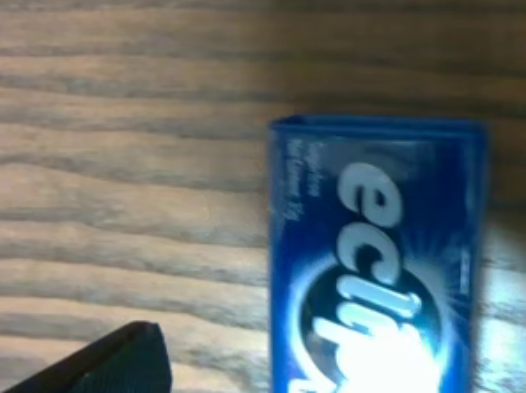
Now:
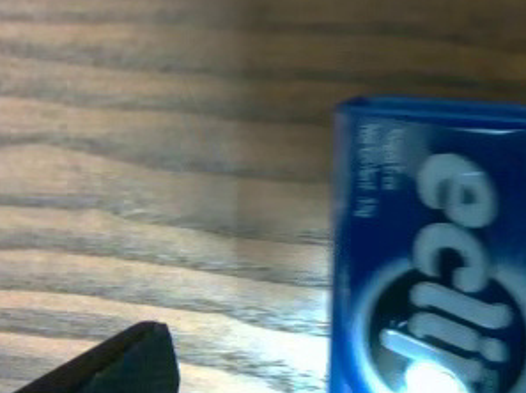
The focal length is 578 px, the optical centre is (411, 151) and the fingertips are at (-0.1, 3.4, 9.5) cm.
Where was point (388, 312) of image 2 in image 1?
[318, 303]
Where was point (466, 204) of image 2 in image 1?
[378, 206]
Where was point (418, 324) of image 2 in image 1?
[344, 313]
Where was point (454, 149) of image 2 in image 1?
[366, 159]
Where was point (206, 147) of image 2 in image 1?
[168, 163]
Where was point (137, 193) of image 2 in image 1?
[108, 206]
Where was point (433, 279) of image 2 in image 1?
[355, 272]
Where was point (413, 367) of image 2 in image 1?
[341, 351]
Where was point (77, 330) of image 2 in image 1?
[58, 331]
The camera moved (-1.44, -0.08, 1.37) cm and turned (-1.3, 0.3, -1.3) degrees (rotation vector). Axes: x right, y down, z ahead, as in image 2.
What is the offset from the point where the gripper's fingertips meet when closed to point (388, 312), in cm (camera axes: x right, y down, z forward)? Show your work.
Match in image 1: (318, 303)
Lens distortion: small
Corrected for the turn = (318, 303) rotated by (1.3, -0.3, 1.3) degrees = (312, 287)
Shift in x = 312 − 388 = -76 px
Pixels from centre = 312 − 411 = -99 px
Depth = (focal length × move right − pixels from centre × move ahead) ÷ shift = (578 × (-1.44) − (-99) × 1.37) ÷ (-76) = (-832.32 − (-135.63)) ÷ (-76) = -696.69 ÷ (-76) = 9.2 cm
Right of the camera = (x − centre x) × depth ÷ focal length = (388 − 411) × 9.2 ÷ 578 = -0.4 cm
Down from the camera = (y − centre y) × depth ÷ focal length = (312 − 151) × 9.2 ÷ 578 = 2.6 cm
Offset = (right, down, depth) − fingertips = (-0.4, 2.6, 9.2) − (-0.1, 3.4, 9.5) = (-0.3, -0.8, -0.3) cm
Between the fingers? yes
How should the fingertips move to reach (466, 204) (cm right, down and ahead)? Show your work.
Match in image 1: (378, 206)
Lens distortion: small
Corrected for the turn = (378, 206) rotated by (1.3, -0.3, 1.3) degrees = (374, 192)
Shift in x = 374 − 466 = -92 px
Pixels from centre = 374 − 411 = -37 px
Depth = (focal length × move right − pixels from centre × move ahead) ÷ shift = (578 × (-1.44) − (-37) × 1.37) ÷ (-92) = (-832.32 − (-50.69)) ÷ (-92) = -781.63 ÷ (-92) = 8.5 cm
Right of the camera = (x − centre x) × depth ÷ focal length = (466 − 411) × 8.5 ÷ 578 = 0.8 cm
Down from the camera = (y − centre y) × depth ÷ focal length = (204 − 151) × 8.5 ÷ 578 = 0.8 cm
Offset = (right, down, depth) − fingertips = (0.8, 0.8, 8.5) − (-0.1, 3.4, 9.5) = (0.9, -2.6, -1.0) cm
Between the fingers? no
